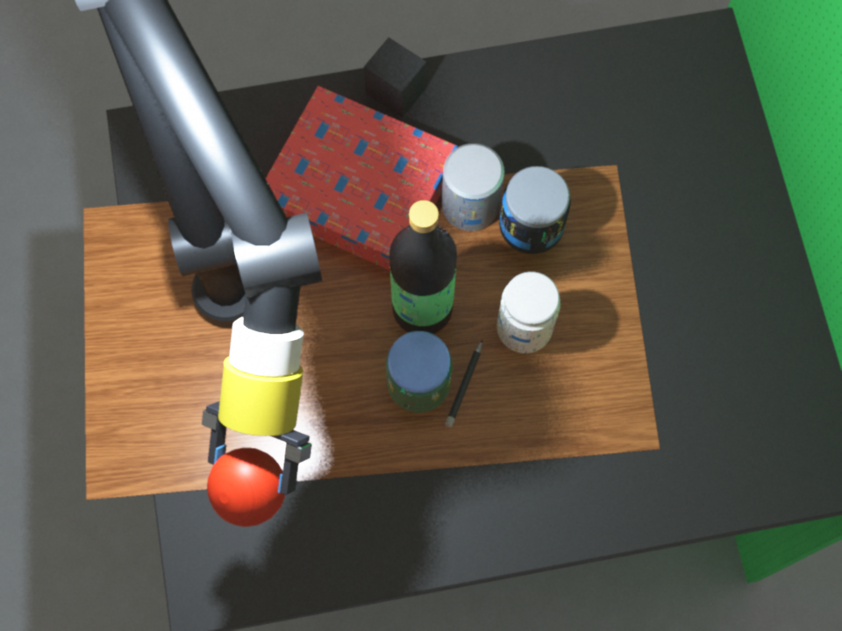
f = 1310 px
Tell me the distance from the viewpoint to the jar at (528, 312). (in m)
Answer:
1.52m.
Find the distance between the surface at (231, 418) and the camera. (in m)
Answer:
1.25m.
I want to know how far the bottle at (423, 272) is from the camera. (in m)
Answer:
1.44m.
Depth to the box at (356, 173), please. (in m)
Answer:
1.64m.
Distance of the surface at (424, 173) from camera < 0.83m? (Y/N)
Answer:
N.
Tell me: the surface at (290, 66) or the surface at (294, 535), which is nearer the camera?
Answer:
The surface at (294, 535).
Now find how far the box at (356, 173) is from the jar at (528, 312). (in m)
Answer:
0.30m.
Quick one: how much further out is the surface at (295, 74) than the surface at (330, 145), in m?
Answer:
0.86m.
